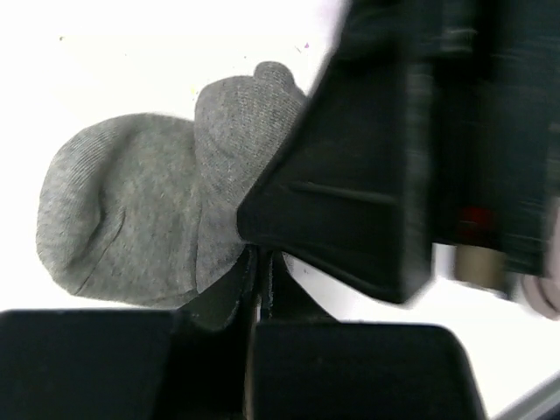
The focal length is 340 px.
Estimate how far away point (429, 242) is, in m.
0.083
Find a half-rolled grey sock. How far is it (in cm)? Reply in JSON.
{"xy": [119, 203], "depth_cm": 14.9}
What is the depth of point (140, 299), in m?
0.155
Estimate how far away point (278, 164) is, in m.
0.115
